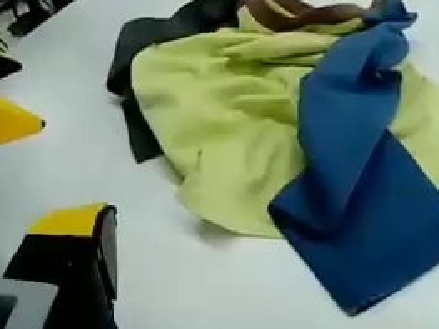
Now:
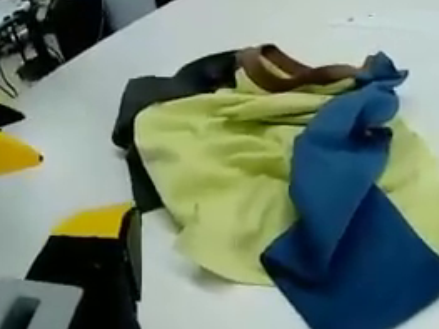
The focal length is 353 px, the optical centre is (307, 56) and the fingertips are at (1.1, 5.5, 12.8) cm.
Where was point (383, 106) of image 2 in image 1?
[392, 47]
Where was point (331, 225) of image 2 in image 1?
[343, 172]
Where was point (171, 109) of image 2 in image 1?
[169, 50]
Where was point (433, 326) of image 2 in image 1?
out of view
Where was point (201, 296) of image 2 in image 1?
[204, 250]
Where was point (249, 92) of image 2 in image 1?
[253, 31]
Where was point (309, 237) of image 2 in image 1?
[320, 186]
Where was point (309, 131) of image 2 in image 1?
[317, 72]
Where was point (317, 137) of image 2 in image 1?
[326, 79]
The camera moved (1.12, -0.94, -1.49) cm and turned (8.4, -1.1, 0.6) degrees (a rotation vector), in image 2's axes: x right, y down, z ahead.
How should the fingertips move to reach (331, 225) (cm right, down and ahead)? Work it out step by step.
In image 1: (343, 172)
Lens distortion: noticeable, but triangulation still works here
With the camera's turn undone = (343, 172) rotated by (-8.4, 1.1, -0.6) degrees = (354, 233)
Shift in x = 354 − 331 = 23 px
Pixels from centre = 354 − 307 = 47 px
Depth = (focal length × move right − pixels from centre × move ahead) / shift = (353 × 1.12 − 47 × (-1.49)) / 23 = (395.36 − (-70.03)) / 23 = 465.39 / 23 = 20.2 cm
Right of the camera ≈ 1.5 cm
Down from the camera ≈ 10.5 cm
Offset = (right, down, depth) − fingertips = (1.5, 10.5, 20.2) − (1.1, 5.5, 12.8) = (0.4, 5.0, 7.4) cm
Between the fingers? no
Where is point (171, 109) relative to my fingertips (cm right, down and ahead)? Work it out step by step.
In image 1: (169, 50)
Lens distortion: too large to triangulate
Depth by eye ≈ 30.1 cm
Right of the camera ≈ -12.4 cm
Down from the camera ≈ 4.8 cm
Offset = (right, down, depth) − fingertips = (-12.4, 4.8, 30.1) − (1.1, 5.5, 12.8) = (-13.5, -0.7, 17.3) cm
Between the fingers? no
